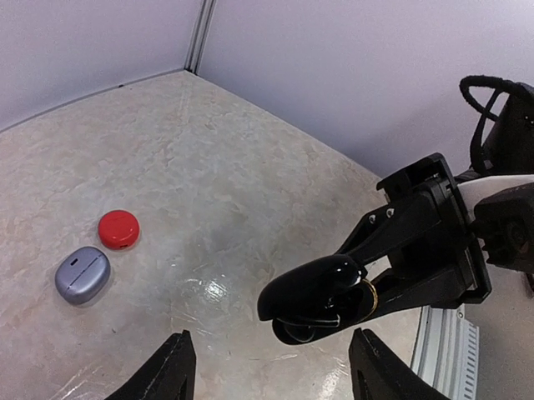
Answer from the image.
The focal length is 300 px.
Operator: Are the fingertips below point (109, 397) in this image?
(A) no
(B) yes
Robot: (A)
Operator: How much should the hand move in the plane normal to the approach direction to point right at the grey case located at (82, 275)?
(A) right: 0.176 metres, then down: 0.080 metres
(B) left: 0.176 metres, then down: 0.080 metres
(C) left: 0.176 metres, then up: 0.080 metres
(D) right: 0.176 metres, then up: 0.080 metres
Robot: (B)
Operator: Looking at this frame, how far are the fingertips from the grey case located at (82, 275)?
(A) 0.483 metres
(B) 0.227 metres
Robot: (B)
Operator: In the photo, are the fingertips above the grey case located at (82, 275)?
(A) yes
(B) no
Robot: (B)
